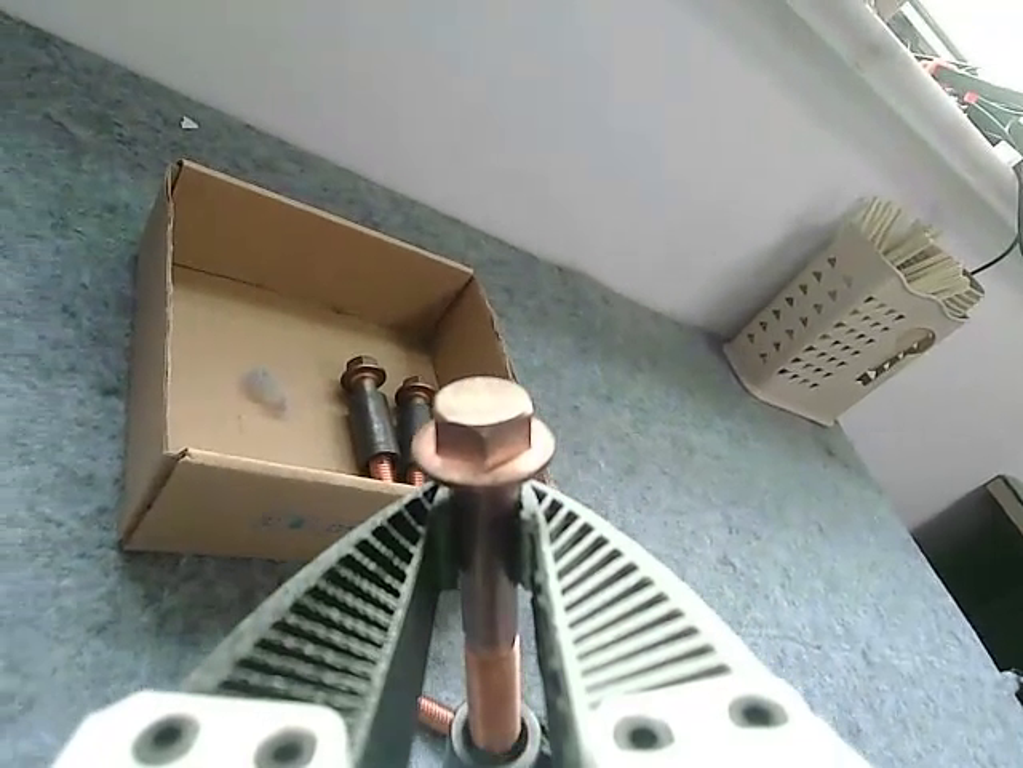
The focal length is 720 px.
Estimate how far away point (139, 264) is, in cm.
29.9
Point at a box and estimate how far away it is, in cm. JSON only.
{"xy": [253, 279], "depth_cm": 33.8}
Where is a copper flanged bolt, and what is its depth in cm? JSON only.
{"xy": [374, 440], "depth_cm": 30.4}
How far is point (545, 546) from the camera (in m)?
0.11
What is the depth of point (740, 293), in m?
0.66
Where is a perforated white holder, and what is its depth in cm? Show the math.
Position in the image: (847, 324)
Endpoints: (773, 405), (902, 276)
Size in the image = sqrt((902 - 773)^2 + (405 - 276)^2) = 182 px
True size: about 15.7 cm
Depth = focal length * true size / size in the image = 720 * 15.7 / 182 = 62.1 cm
